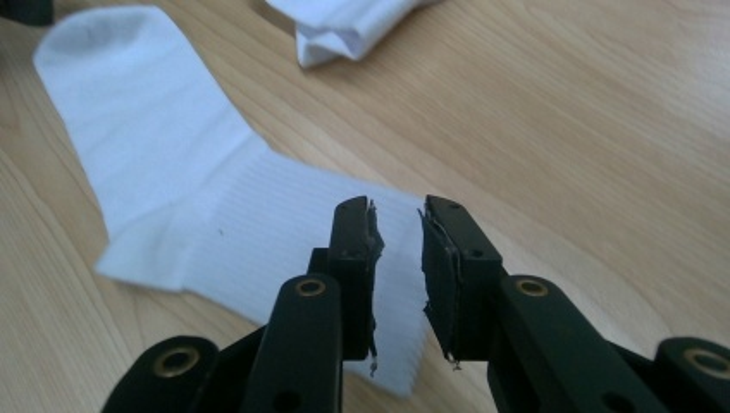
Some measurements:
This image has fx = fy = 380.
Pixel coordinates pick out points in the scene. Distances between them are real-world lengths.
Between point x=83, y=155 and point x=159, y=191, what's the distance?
Straight line: 59 mm.
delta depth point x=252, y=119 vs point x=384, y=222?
Estimated 33 mm.
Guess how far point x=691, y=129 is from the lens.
Maybe 154 mm.
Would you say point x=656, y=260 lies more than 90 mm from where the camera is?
Yes.
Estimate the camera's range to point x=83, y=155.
About 199 mm.
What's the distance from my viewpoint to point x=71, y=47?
216 mm, roughly.
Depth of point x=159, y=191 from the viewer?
It's 180 mm away.
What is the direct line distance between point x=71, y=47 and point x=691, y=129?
Approximately 318 mm.
